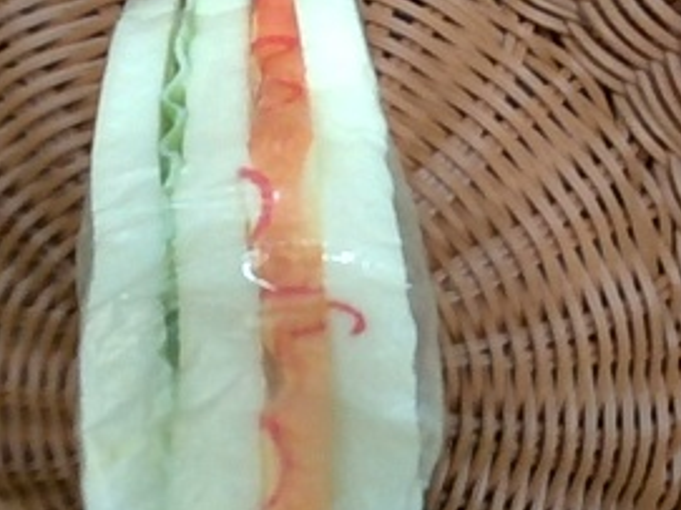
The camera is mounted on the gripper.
Question: So which is further, the spot at pixel (237, 363) or the spot at pixel (46, 312)?
Answer: spot at pixel (46, 312)

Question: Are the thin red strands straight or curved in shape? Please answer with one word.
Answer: Curved

Question: Work out how far the spot at pixel (410, 305) is from the camera's viewpoint. Report lengths in cm. Leave out the unit.
Answer: 14.4

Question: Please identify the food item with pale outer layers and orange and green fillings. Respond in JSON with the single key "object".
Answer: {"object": "sandwich"}

Question: I want the one farther from the camera, the spot at pixel (295, 54) or the spot at pixel (61, 3).
Answer: spot at pixel (61, 3)

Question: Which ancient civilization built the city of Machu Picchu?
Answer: Machu Picchu was built by the Inca civilization.

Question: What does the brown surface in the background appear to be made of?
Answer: Woven wicker or rattan

Question: What's the depth to the sandwich at (250, 403)? Report lengths in cm. Leave out the unit.
Answer: 13.6

